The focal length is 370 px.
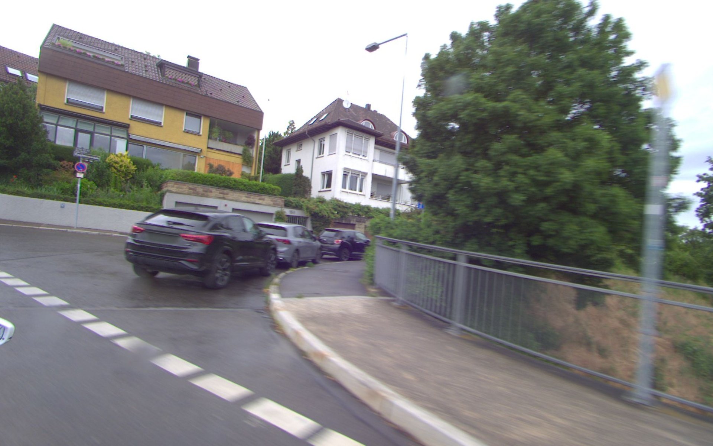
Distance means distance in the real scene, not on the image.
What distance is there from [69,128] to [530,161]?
26125mm

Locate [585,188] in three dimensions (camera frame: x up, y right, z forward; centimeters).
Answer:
(93, 496, 799)

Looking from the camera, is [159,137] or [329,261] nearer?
[329,261]

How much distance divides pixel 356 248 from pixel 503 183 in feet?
33.7

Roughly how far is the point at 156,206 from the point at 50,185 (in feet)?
15.6

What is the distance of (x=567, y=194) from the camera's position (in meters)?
8.33

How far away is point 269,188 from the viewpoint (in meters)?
23.8

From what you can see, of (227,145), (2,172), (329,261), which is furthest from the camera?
(227,145)

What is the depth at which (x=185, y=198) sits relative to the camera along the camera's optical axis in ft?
68.0

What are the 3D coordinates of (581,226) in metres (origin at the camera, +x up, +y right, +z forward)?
(0.15, 5.05, 8.30)

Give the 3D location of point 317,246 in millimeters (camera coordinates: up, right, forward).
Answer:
(-515, -1607, 14396)

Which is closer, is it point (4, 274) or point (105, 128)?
point (4, 274)

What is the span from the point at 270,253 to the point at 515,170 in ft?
21.2

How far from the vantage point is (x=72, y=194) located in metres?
19.0

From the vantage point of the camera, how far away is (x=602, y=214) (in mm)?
8465

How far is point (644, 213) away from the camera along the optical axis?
9.24m

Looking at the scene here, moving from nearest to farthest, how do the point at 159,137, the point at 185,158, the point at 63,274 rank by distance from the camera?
the point at 63,274 → the point at 159,137 → the point at 185,158

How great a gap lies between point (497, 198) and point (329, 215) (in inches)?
706

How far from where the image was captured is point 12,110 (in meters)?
16.2

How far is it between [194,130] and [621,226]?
26.6m

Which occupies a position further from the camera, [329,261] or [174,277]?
[329,261]

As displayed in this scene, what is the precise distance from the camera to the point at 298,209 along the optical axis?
24.9 m

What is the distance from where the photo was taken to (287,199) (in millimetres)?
24470
